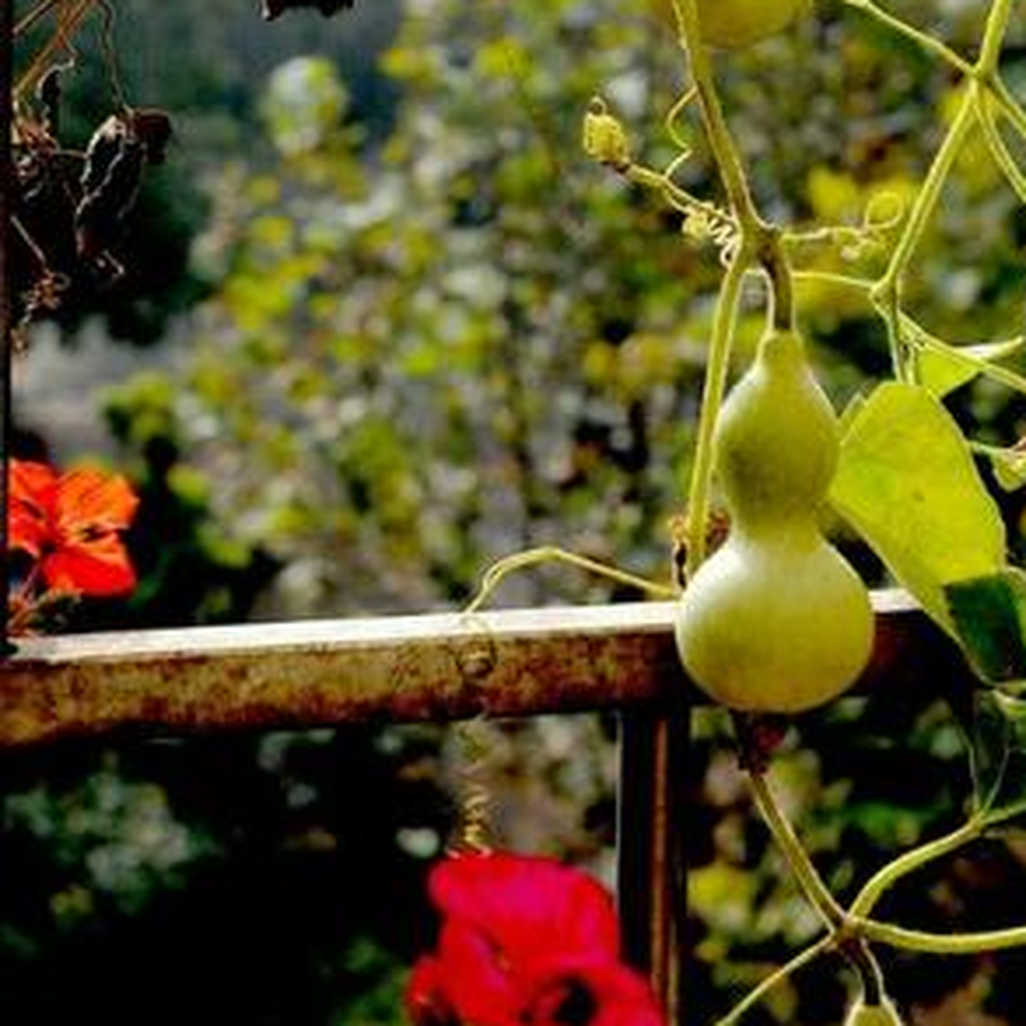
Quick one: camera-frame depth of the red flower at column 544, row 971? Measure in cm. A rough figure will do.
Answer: 118
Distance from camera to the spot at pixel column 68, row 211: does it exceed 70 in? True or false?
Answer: False
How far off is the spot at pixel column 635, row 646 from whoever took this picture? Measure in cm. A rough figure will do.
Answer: 140
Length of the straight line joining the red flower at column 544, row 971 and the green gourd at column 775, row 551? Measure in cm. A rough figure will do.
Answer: 14
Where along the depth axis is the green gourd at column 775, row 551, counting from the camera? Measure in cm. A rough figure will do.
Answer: 128
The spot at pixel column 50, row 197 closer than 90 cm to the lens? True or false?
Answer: False
